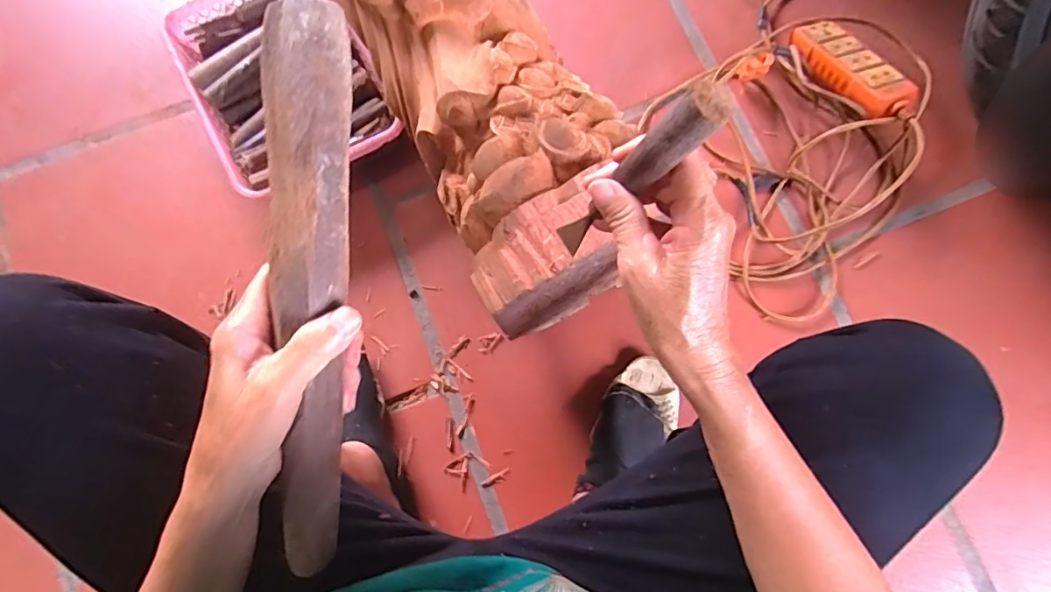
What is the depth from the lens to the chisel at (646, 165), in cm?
31.0
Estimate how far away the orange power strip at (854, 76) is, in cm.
69.0
